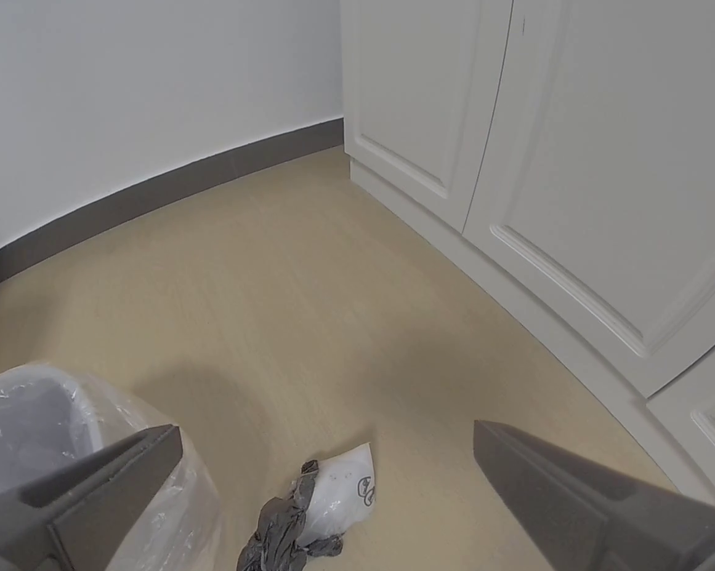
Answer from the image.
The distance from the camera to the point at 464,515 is 352 millimetres.
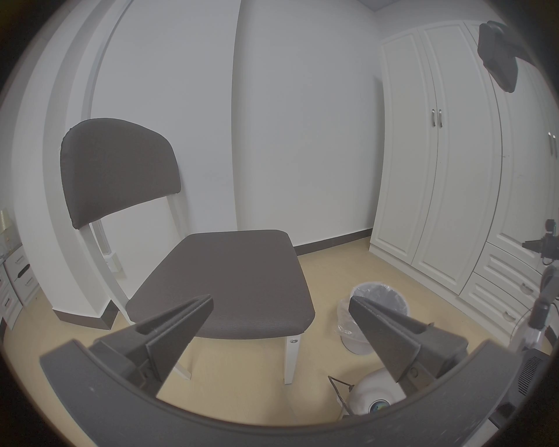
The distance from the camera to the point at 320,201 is 1079 millimetres.
